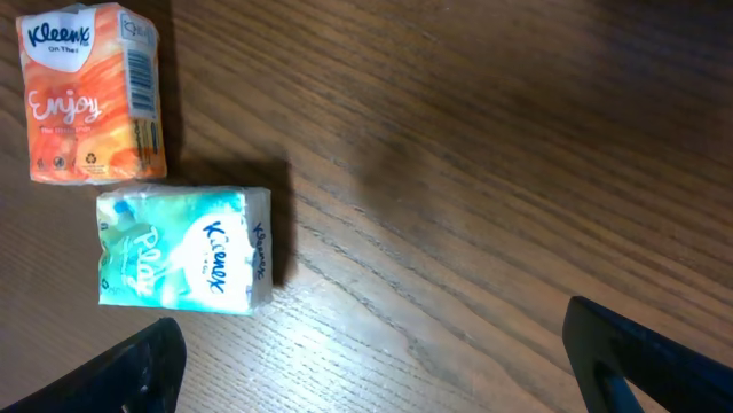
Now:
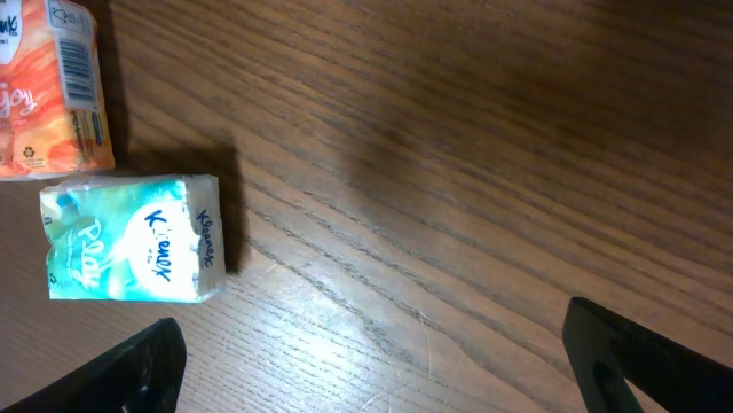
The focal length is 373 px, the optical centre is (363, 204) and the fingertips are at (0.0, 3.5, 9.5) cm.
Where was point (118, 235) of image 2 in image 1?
[175, 244]
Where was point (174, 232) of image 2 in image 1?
[231, 243]
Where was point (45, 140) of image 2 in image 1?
[107, 147]
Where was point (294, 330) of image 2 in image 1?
[337, 346]
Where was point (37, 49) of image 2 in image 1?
[106, 60]
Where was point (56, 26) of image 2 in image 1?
[126, 38]
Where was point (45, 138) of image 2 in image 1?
[108, 145]
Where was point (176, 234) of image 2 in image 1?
[233, 246]
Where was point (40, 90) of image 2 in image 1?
[106, 98]
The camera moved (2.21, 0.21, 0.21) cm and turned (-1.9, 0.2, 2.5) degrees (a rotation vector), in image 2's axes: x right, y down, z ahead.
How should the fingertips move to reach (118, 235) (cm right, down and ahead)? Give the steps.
Same point in image 1: (175, 244)
Lens distortion: small
With the camera's turn undone = (175, 244) rotated by (1.9, -0.2, -2.5) degrees = (176, 240)
Shift in x = 176 − 118 = 58 px
Pixels from centre = 176 − 363 = -187 px
Depth = (focal length × move right − pixels from centre × move ahead) / shift = (373 × 2.21 − (-187) × 0.21) / 58 = (824.33 − (-39.27)) / 58 = 863.6 / 58 = 14.9 cm
Right of the camera = (x − centre x) × depth / focal length = (118 − 363) × 14.9 / 373 = -9.8 cm
Down from the camera = (y − centre y) × depth / focal length = (235 − 204) × 14.9 / 373 = 1.2 cm
Offset = (right, down, depth) − fingertips = (-9.8, 1.2, 14.9) − (0.0, 3.5, 9.5) = (-9.8, -2.3, 5.4) cm
Between the fingers? no
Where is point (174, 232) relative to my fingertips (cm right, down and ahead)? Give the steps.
Same point in image 1: (231, 243)
Lens distortion: small
With the camera's turn undone = (231, 243) rotated by (1.9, -0.2, -2.5) degrees = (232, 236)
Shift in x = 232 − 174 = 58 px
Pixels from centre = 232 − 363 = -131 px
Depth = (focal length × move right − pixels from centre × move ahead) / shift = (373 × 2.21 − (-131) × 0.21) / 58 = (824.33 − (-27.51)) / 58 = 851.84 / 58 = 14.7 cm
Right of the camera = (x − centre x) × depth / focal length = (174 − 363) × 14.7 / 373 = -7.4 cm
Down from the camera = (y − centre y) × depth / focal length = (232 − 204) × 14.7 / 373 = 1.1 cm
Offset = (right, down, depth) − fingertips = (-7.4, 1.1, 14.7) − (0.0, 3.5, 9.5) = (-7.4, -2.4, 5.2) cm
Between the fingers? no
